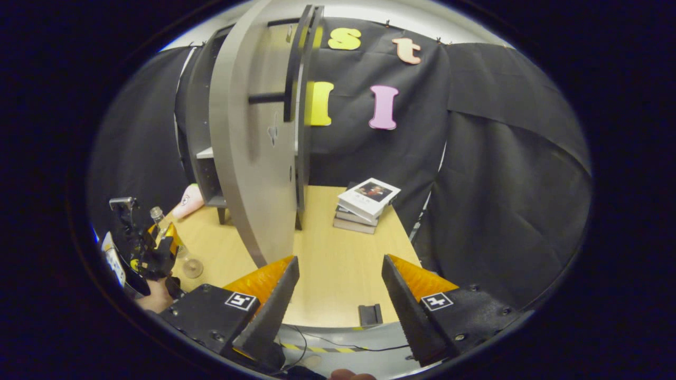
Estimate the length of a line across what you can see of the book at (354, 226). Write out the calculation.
True span: about 15.5 cm
Edges: (333, 222), (374, 230)
Span in pixels = sqrt((374 - 333)^2 + (230 - 222)^2) = 42 px
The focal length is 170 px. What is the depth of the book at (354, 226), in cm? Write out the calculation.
Distance from the camera = focal length * true span / span in pixels = 170 * 15.5 / 42 = 62.7 cm
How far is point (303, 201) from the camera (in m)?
0.51
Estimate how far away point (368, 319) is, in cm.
29.5
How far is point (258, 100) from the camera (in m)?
0.10
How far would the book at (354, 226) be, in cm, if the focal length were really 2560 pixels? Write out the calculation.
Distance from the camera = focal length * true span / span in pixels = 2560 * 15.5 / 42 = 944.8 cm
